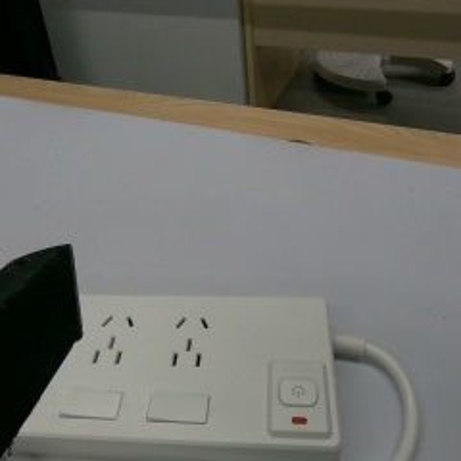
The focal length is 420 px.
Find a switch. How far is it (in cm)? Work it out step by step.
Pixel: (89, 404)
Opposite edges: (64, 402), (120, 405)
Apparent span = √((120 - 64)² + (405 - 402)²) = 56 px
True span ≈ 2.9 cm
Depth = focal length · true span / apparent span = 420 · 2.9 / 56 = 21.8 cm
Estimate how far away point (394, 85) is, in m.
1.821
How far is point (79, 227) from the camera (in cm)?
34.6
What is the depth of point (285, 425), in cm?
19.2
